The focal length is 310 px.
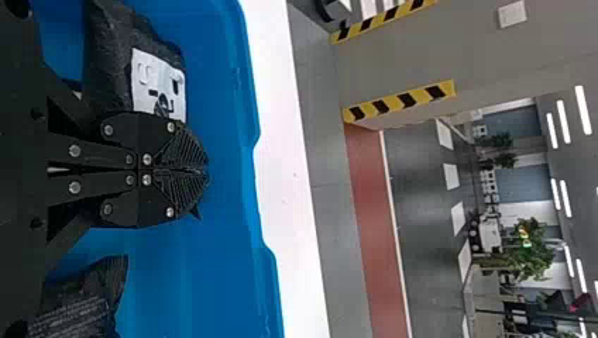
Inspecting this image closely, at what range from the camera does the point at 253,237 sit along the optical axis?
22.2cm

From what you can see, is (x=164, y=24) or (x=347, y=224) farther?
(x=347, y=224)

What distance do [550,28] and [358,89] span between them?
1.147 meters

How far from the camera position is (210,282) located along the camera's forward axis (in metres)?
0.231

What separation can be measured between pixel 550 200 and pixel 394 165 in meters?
11.191

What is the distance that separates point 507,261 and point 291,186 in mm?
8907

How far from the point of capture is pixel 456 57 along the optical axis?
1934 mm

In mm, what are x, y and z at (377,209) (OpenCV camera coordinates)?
(666, 378, 2783)

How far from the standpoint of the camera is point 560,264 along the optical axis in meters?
10.661

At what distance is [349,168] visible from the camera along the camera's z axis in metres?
2.410

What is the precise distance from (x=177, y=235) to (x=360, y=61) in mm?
2283

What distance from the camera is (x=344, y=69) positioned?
93.15 inches

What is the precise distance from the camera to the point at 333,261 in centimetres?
193.1

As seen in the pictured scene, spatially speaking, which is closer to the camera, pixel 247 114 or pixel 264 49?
pixel 247 114

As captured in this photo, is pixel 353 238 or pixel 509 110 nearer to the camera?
pixel 353 238

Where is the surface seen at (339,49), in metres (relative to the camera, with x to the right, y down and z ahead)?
(0.277, -0.926, 2.398)

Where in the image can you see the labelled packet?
(158,85)

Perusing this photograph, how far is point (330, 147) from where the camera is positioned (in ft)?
7.022
